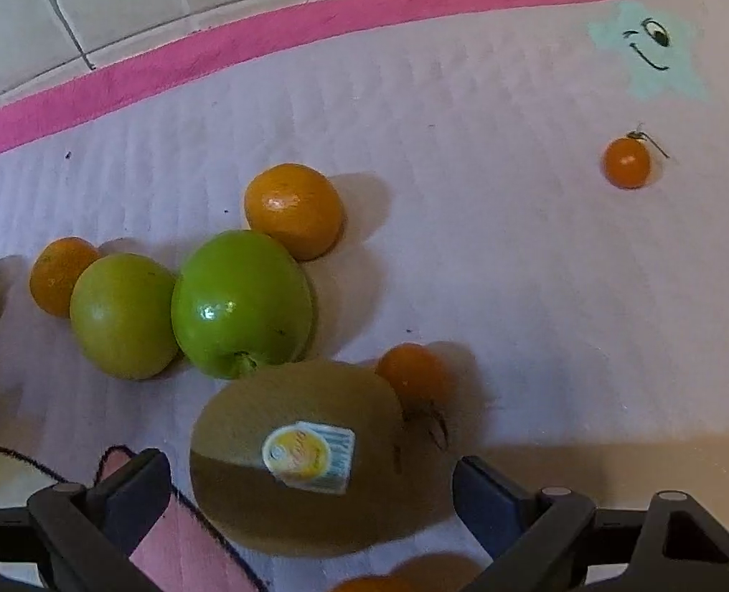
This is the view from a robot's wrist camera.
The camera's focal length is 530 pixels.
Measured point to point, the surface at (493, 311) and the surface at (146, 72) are 9.7 in apart.
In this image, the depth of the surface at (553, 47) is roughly 10.2 in.
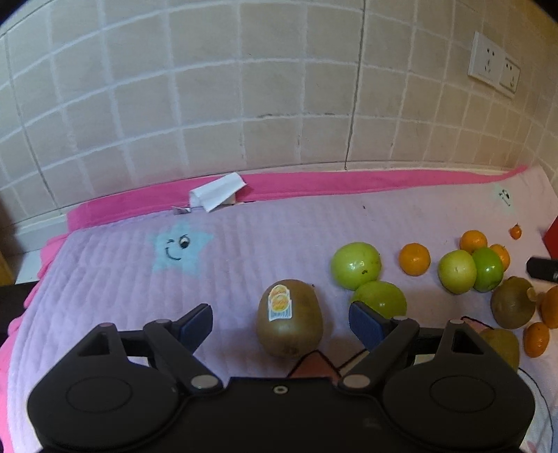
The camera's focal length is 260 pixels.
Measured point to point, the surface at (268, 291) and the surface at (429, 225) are 9.6 in apart.
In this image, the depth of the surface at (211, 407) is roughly 2.0 in.
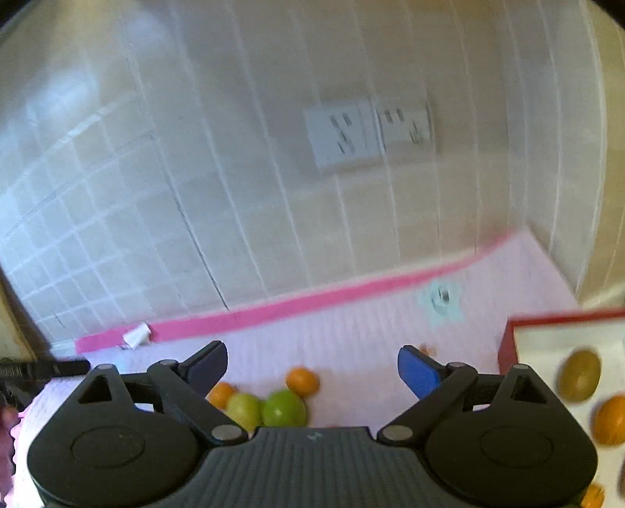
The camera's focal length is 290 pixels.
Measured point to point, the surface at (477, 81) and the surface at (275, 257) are 16.3 in apart.
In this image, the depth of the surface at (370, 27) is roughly 10.6 in.
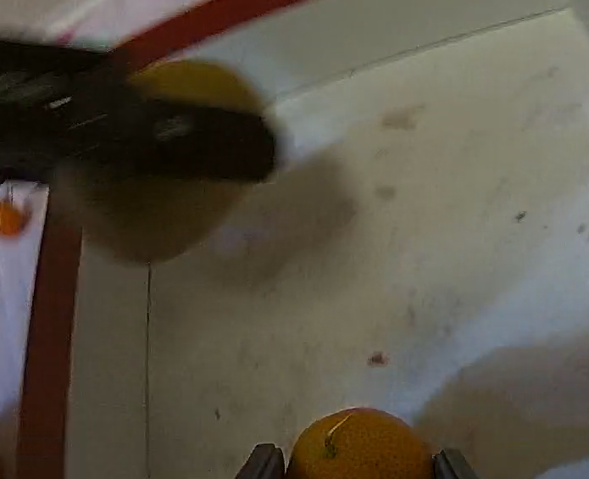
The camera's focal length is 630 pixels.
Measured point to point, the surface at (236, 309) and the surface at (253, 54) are 4.6 in apart.
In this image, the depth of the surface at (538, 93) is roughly 9.8 in.
